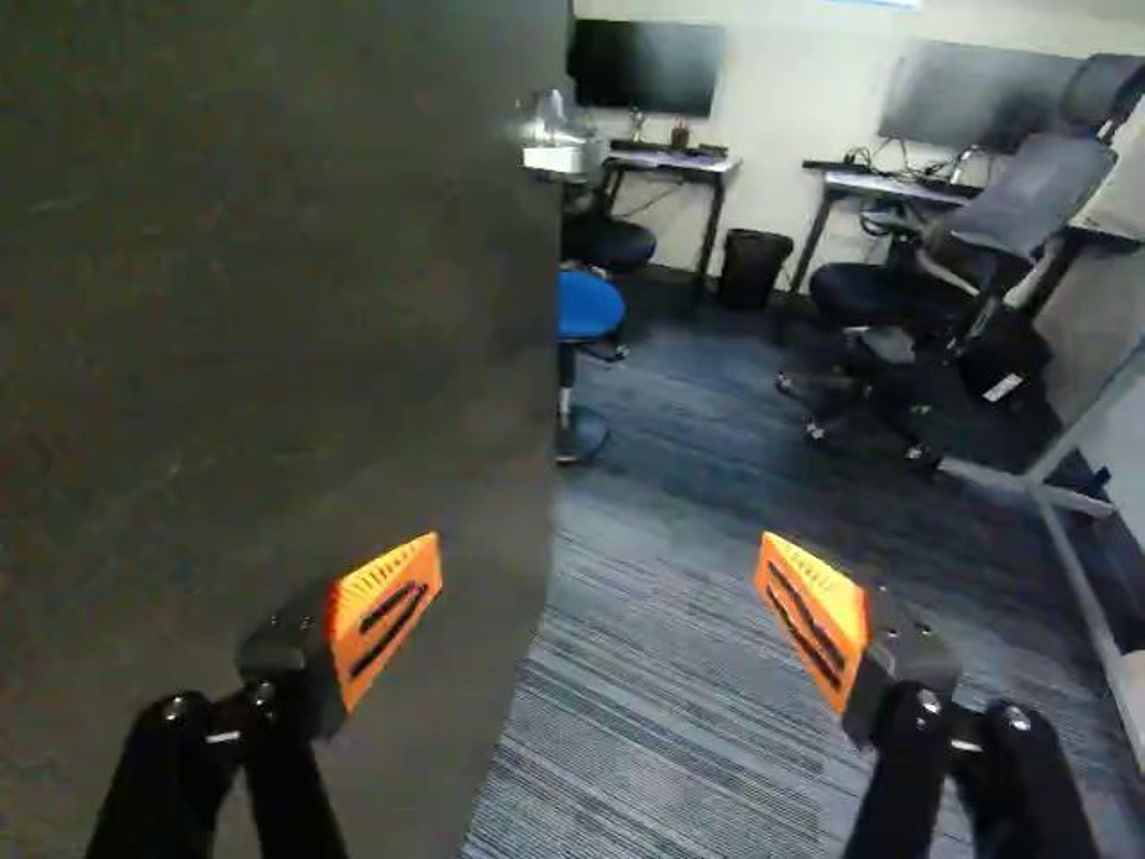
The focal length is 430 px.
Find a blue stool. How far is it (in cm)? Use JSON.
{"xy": [589, 310], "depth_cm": 120.8}
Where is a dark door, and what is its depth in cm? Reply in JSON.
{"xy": [271, 342], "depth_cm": 18.2}
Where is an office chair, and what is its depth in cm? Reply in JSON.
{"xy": [1002, 215], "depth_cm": 133.6}
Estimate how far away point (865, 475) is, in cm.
156.2
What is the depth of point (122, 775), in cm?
8.4
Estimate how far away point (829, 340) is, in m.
2.364
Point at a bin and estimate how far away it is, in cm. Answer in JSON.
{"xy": [752, 267], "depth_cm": 248.0}
